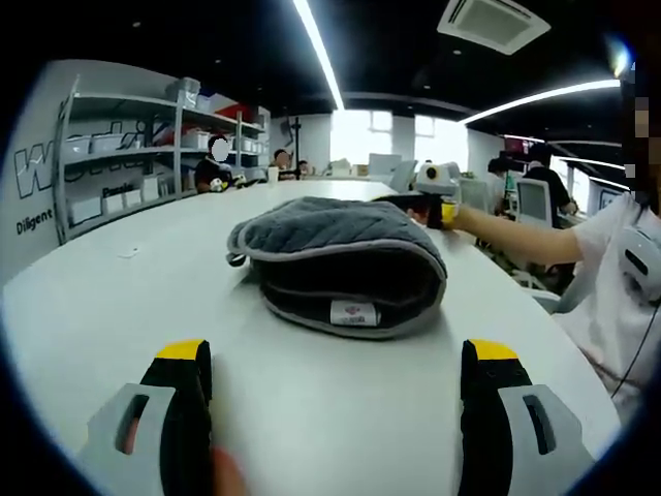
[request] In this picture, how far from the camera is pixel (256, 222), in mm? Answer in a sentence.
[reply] Pixel (256, 222) has a depth from the camera of 174 mm.
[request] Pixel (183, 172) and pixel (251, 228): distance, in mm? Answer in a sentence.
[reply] A string stretched from pixel (183, 172) to pixel (251, 228) would measure 3432 mm.
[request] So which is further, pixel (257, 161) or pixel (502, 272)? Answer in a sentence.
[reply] Of pixel (257, 161) and pixel (502, 272), the camera is farther from pixel (257, 161).
